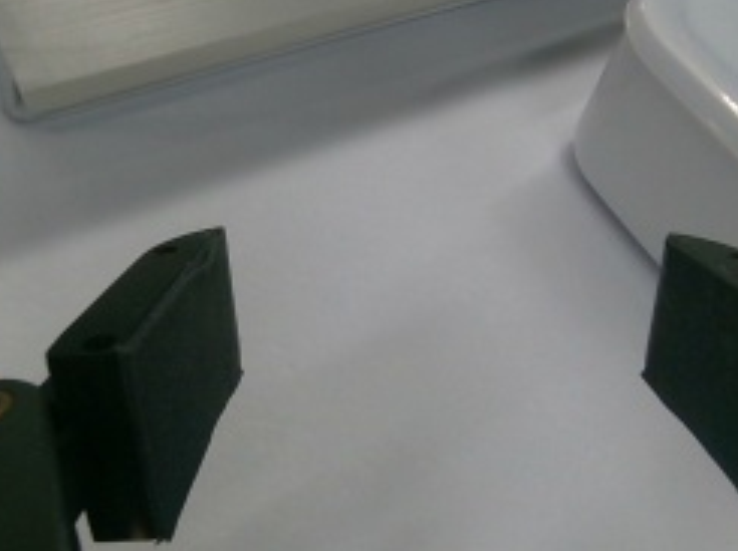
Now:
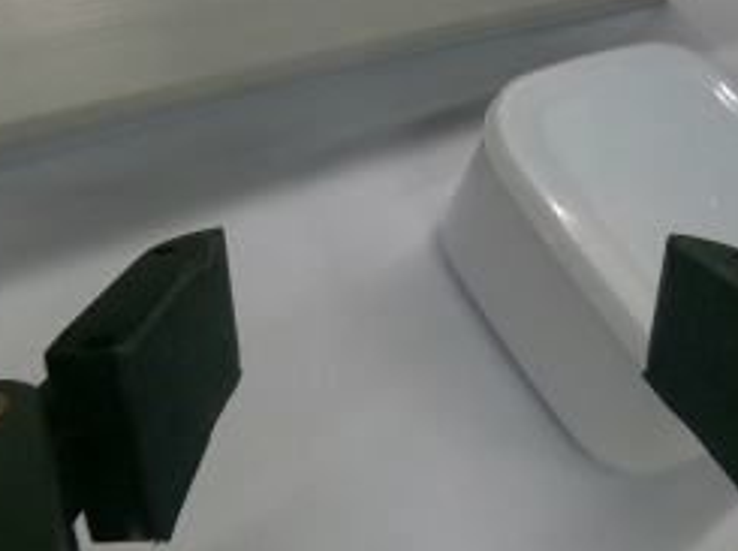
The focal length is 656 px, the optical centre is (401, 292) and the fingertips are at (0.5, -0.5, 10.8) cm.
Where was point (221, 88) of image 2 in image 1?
[344, 26]
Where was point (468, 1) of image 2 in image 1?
out of view
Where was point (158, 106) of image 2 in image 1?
[285, 46]
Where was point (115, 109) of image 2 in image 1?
[248, 48]
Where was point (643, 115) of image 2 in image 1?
out of view
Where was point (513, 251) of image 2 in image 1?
[663, 151]
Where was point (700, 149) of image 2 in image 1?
out of view
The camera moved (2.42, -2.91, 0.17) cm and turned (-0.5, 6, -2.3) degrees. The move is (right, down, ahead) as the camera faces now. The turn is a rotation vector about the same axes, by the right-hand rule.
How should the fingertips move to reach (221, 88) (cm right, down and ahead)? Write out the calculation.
Same point in image 1: (344, 26)
Lens distortion: small
Corrected for the turn = (344, 26) rotated by (0.5, -6, 2.3) degrees = (285, 12)
Shift in y = 12 − 88 = -76 px
Pixels from centre = 12 − 292 = -280 px
Depth = (focal length × move down − pixels from centre × move ahead) ÷ shift = (656 × (-2.91) − (-280) × 0.17) ÷ (-76) = (-1908.96 − (-47.6)) ÷ (-76) = -1861.36 ÷ (-76) = 24.5 cm
Right of the camera = (x − centre x) × depth ÷ focal length = (221 − 401) × 24.5 ÷ 656 = -6.7 cm
Down from the camera = (y − centre y) × depth ÷ focal length = (88 − 292) × 24.5 ÷ 656 = -7.6 cm
From the fingertips = (right, down, depth) − fingertips = (-6.7, -7.6, 24.5) − (0.5, -0.5, 10.8) = (-7.2, -7.1, 13.7) cm
Between the fingers? no
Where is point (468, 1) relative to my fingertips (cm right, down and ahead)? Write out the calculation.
Same point in image 1: out of view, so can't triangulate
Depth ≈ 29.5 cm
Right of the camera = (x − centre x) × depth ÷ focal length = (468 − 401) × 29.5 ÷ 656 = 3.0 cm
Down from the camera = (y − centre y) × depth ÷ focal length = (1 − 292) × 29.5 ÷ 656 = -13.1 cm
From the fingertips = (right, down, depth) − fingertips = (3.0, -13.1, 29.5) − (0.5, -0.5, 10.8) = (2.5, -12.6, 18.7) cm
Between the fingers? no
